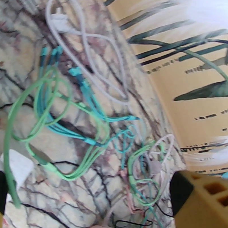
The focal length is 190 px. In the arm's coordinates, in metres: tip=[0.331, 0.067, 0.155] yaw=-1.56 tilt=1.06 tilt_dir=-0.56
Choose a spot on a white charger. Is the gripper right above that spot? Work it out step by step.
White charger: at (15, 167)
Going straight down, the gripper lands at: (14, 167)
Error right in the image ~ 0.001 m
Error up in the image ~ 0.000 m
Image right, in the arm's axes = (cos(yaw), sin(yaw)) = (cos(-1.56), sin(-1.56)) = (0.011, -1.000)
Image up, in the arm's axes = (-sin(yaw), cos(yaw)) = (1.000, 0.011)
Move = error right * image right + error up * image up = 0.001 * (0.011, -1.000) + 0.000 * (1.000, 0.011) = (0.000, -0.001) m
New position = tip + move = (0.331, 0.067) + (0.000, -0.001) = (0.331, 0.066) m
Distance to move = sqrt(0.000**2 + (-0.001)**2) = 0.001 m
Lined up (within 0.02 m)? 0.001 < 0.02, so yes
